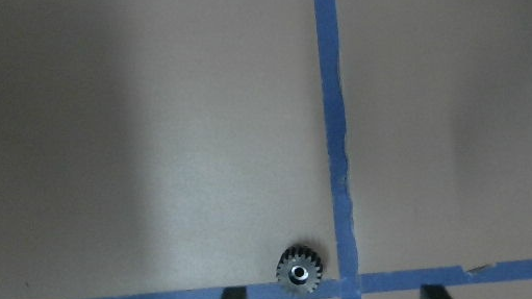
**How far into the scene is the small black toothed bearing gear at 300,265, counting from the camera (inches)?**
9.1 inches from the camera.

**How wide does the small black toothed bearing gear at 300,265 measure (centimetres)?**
Around 2.2 centimetres, I'd say.

